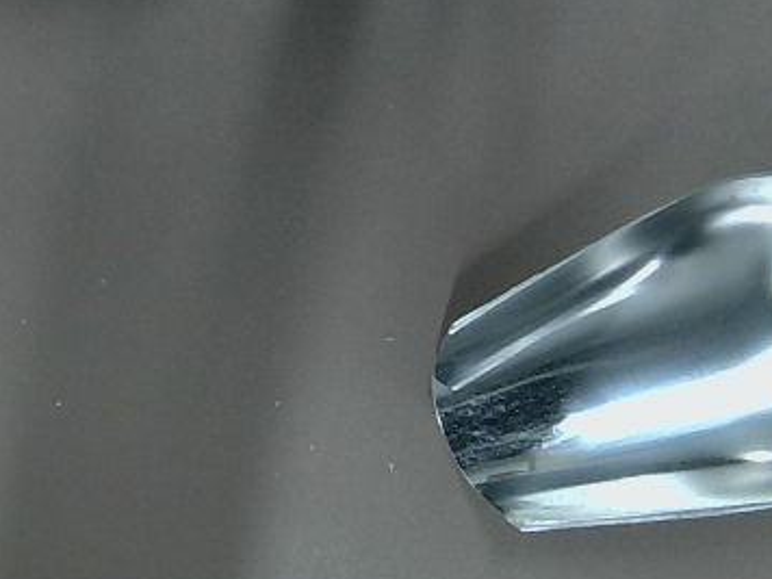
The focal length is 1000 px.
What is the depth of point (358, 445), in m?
0.337
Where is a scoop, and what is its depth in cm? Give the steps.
Location: (747, 350)
Opposite edges: (701, 190), (745, 510)
Span in the image = sqrt((745 - 701)^2 + (510 - 190)^2) = 323 px
Real span: about 10.0 cm
Distance from the camera = focal length * real span / span in the image = 1000 * 10.0 / 323 = 31.0 cm
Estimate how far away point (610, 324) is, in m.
0.315
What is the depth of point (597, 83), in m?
0.328
